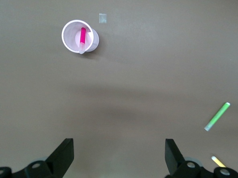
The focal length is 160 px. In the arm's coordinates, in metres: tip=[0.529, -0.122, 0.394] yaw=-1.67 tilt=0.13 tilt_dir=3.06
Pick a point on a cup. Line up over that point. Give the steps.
Cup: at (70, 40)
Spot straight below the gripper: (126, 77)
Gap right in the picture ~ -0.178 m
Gap up in the picture ~ 0.130 m
Picture right, in the arm's axes = (cos(yaw), sin(yaw)) = (cos(-1.67), sin(-1.67)) = (-0.099, -0.995)
Picture up, in the arm's axes = (-sin(yaw), cos(yaw)) = (0.995, -0.099)
Move = gap right * picture right + gap up * picture up = -0.178 * (-0.099, -0.995) + 0.130 * (0.995, -0.099) = (0.147, 0.164) m
New position = tip + move = (0.529, -0.122) + (0.147, 0.164) = (0.676, 0.042) m
Distance to move = sqrt(0.147**2 + 0.164**2) = 0.220 m
Lined up to begin with (within 0.02 m)? 0.220 >= 0.02, so no
